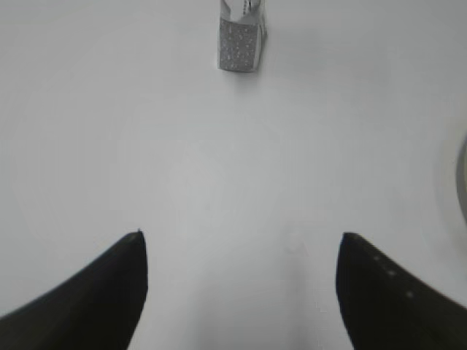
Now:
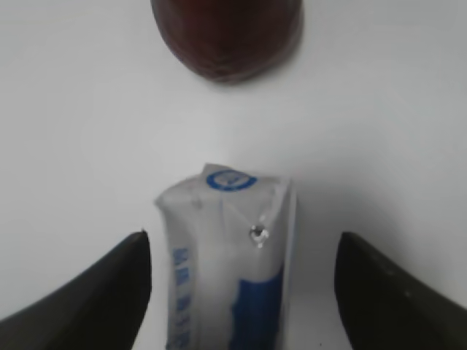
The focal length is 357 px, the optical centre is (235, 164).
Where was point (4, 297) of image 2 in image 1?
[119, 54]
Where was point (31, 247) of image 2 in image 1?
[140, 33]
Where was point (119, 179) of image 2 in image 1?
[193, 12]
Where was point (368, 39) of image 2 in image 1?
out of view
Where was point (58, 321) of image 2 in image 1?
on the gripper
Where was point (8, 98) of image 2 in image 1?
out of view
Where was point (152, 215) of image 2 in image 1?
[207, 30]
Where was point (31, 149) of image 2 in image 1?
out of view
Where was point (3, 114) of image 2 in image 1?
out of view
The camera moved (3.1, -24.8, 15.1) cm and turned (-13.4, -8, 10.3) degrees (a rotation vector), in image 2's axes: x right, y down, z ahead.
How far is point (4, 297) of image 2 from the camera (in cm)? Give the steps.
Same point in image 1: (119, 54)
Lens distortion: small
Without the rotation = (119, 54) rotated by (13.4, 8, -10.3) degrees = (137, -19)
Parallax in y = -19 - 297 = -316 px
Pixels from centre = -19 - 164 = -183 px
Depth = (focal length * move down - pixels from centre * move ahead) / parallax = (357 * (-24.8) - (-183) * 15.1) / (-316) = (-8853.6 - (-2763.3)) / (-316) = -6090.3 / (-316) = 19.3 cm
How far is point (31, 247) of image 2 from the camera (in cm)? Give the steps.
Same point in image 1: (140, 33)
Lens distortion: small
Without the rotation = (140, 33) rotated by (13.4, 8, -10.3) degrees = (153, -48)
Parallax in y = -48 - 247 = -295 px
Pixels from centre = -48 - 164 = -212 px
Depth = (focal length * move down - pixels from centre * move ahead) / parallax = (357 * (-24.8) - (-212) * 15.1) / (-295) = (-8853.6 - (-3201.2)) / (-295) = -5652.4 / (-295) = 19.2 cm
